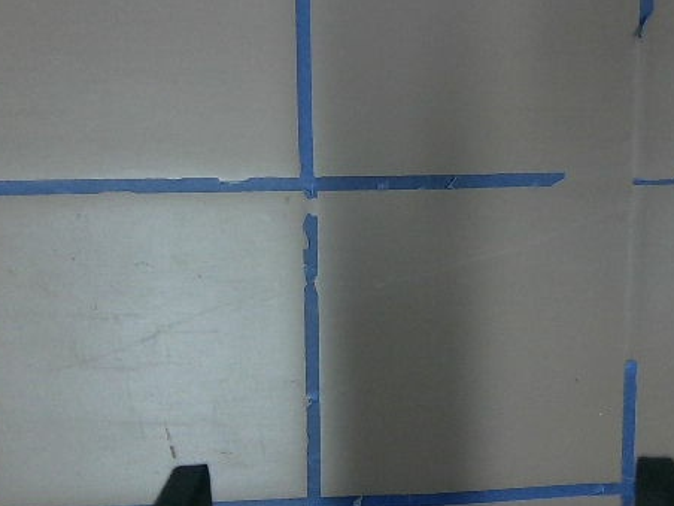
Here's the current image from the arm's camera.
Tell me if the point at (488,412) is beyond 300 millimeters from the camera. yep
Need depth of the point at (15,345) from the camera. Maybe 504 millimeters.
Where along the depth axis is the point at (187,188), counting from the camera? The point at (187,188) sits about 490 millimeters away.
